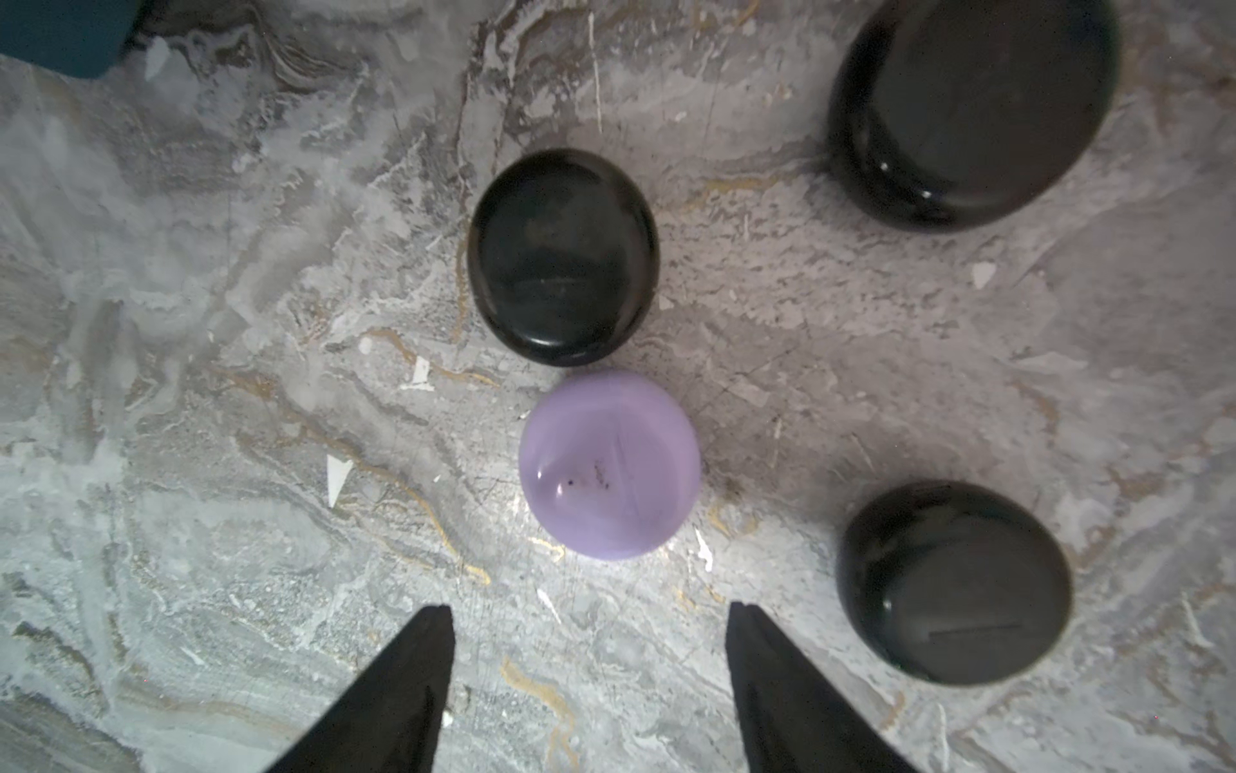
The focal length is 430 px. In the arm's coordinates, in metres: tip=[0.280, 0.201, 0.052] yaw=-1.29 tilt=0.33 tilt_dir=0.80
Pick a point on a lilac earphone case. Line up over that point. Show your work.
Lilac earphone case: at (611, 465)
Where the gripper would land: (610, 565)
Error right in the picture ≈ 0.000 m
Error up in the picture ≈ 0.027 m
Picture right, in the arm's axes = (cos(yaw), sin(yaw)) = (cos(-1.29), sin(-1.29)) = (0.277, -0.961)
Picture up, in the arm's axes = (-sin(yaw), cos(yaw)) = (0.961, 0.277)
Move = error right × picture right + error up × picture up = 0.000 × (0.277, -0.961) + 0.027 × (0.961, 0.277) = (0.026, 0.007) m
Goal = tip + move = (0.280, 0.201) + (0.026, 0.007) = (0.306, 0.208) m
Distance to move = √(0.026² + 0.007²) = 0.027 m
Lined up already (within 0.02 m)? 0.027 ≥ 0.02, so no
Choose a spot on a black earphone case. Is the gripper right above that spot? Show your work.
Black earphone case: at (563, 256)
Where the gripper would land: (610, 565)
Error right in the picture ≈ -0.012 m
Error up in the picture ≈ 0.075 m
Picture right, in the arm's axes = (cos(yaw), sin(yaw)) = (cos(-1.29), sin(-1.29)) = (0.277, -0.961)
Picture up, in the arm's axes = (-sin(yaw), cos(yaw)) = (0.961, 0.277)
Move = error right × picture right + error up × picture up = -0.012 × (0.277, -0.961) + 0.075 × (0.961, 0.277) = (0.069, 0.032) m
Goal = tip + move = (0.280, 0.201) + (0.069, 0.032) = (0.349, 0.233) m
Distance to move = √(0.069² + 0.032²) = 0.076 m
Lined up (within 0.02 m)? 0.076 ≥ 0.02, so no
